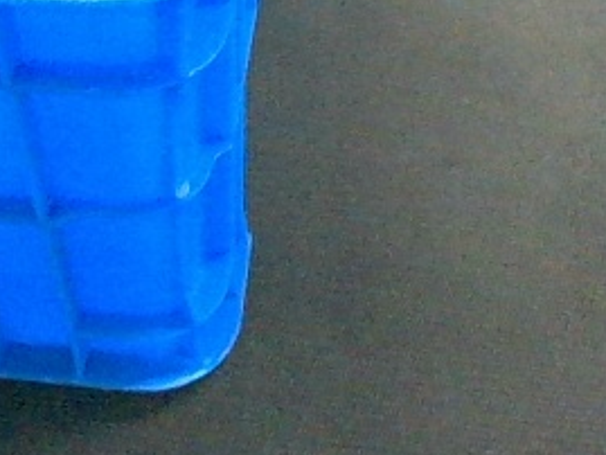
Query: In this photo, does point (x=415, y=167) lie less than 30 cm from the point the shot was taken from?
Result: no
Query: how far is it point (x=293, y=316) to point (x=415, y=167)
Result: approximately 9.5 cm
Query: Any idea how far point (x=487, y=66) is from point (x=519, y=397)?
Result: approximately 18.2 cm
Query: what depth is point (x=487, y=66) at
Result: approximately 43.8 cm
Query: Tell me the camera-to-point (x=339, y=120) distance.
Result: approximately 40.7 cm
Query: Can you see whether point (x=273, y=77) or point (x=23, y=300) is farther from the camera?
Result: point (x=273, y=77)
